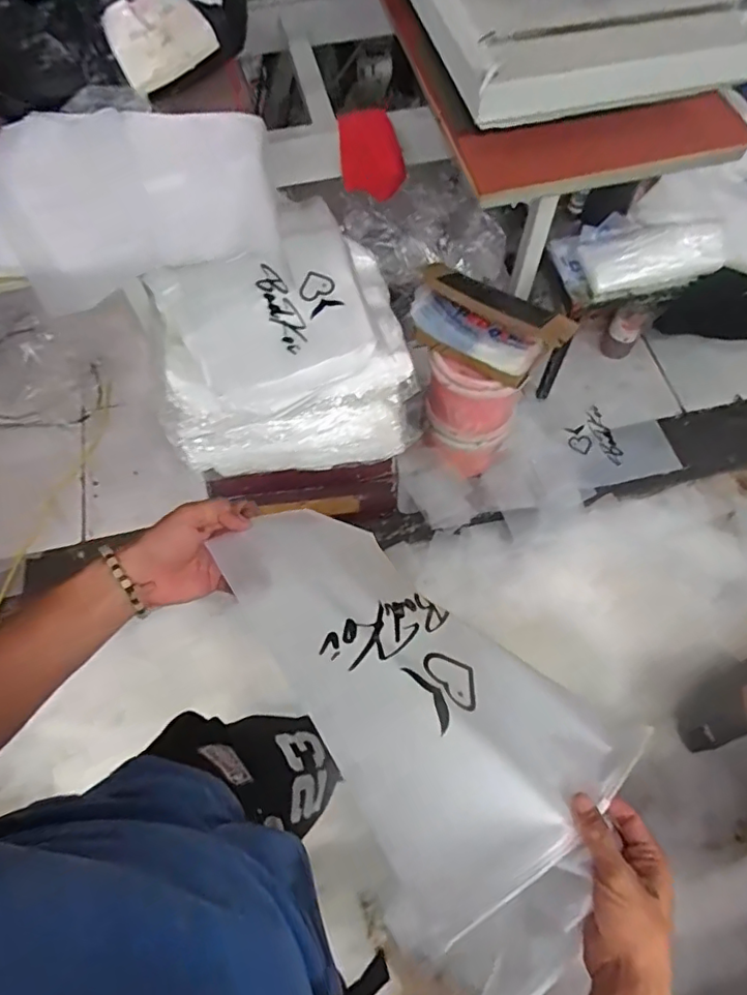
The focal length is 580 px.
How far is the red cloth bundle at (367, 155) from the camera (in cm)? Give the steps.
Edges: (377, 108), (377, 201)
True span ≈ 15.7 cm
Span in pixels = 201 − 108 = 93 px
Distance from the camera = focal length × true span / span in pixels = 580 × 15.7 / 93 = 97.9 cm
